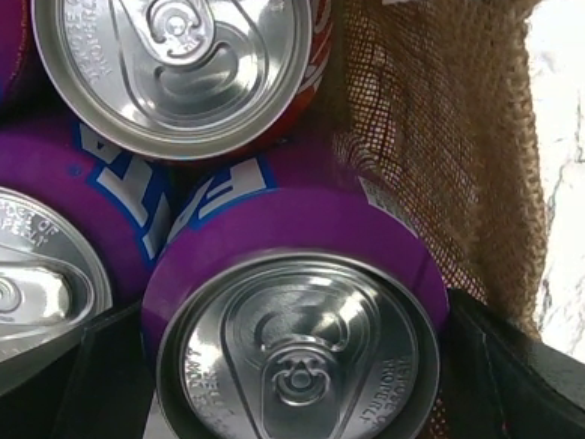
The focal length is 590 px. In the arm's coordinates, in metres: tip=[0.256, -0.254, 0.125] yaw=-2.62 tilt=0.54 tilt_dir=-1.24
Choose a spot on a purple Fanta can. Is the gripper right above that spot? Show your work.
Purple Fanta can: at (292, 361)
Going straight down, the gripper lands at: (298, 299)
Gap right in the picture ~ -0.004 m
Gap up in the picture ~ 0.005 m (measured parallel to the ground, though from here the point appears below the landing spot)
Picture right, in the arm's axes = (cos(yaw), sin(yaw)) = (cos(-2.62), sin(-2.62)) = (-0.867, -0.498)
Picture up, in the arm's axes = (-sin(yaw), cos(yaw)) = (0.498, -0.867)
Move = gap right * picture right + gap up * picture up = -0.004 * (-0.867, -0.498) + 0.005 * (0.498, -0.867) = (0.006, -0.002) m
Goal = tip + move = (0.256, -0.254) + (0.006, -0.002) = (0.262, -0.256) m
Length of the move = sqrt(0.006**2 + (-0.002)**2) = 0.006 m
Lined up (within 0.02 m)? 0.006 < 0.02, so yes
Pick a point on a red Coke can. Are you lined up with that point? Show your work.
Red Coke can: at (179, 23)
Going straight down, the gripper lands at: (298, 299)
Gap right in the picture ~ -0.023 m
Gap up in the picture ~ 0.066 m
Picture right, in the arm's axes = (cos(yaw), sin(yaw)) = (cos(-2.62), sin(-2.62)) = (-0.867, -0.498)
Picture up, in the arm's axes = (-sin(yaw), cos(yaw)) = (0.498, -0.867)
Move = gap right * picture right + gap up * picture up = -0.023 * (-0.867, -0.498) + 0.066 * (0.498, -0.867) = (0.053, -0.046) m
Goal = tip + move = (0.256, -0.254) + (0.053, -0.046) = (0.309, -0.300) m
Length of the move = sqrt(0.053**2 + (-0.046)**2) = 0.070 m
Lined up (within 0.02 m)? 0.070 >= 0.02, so no
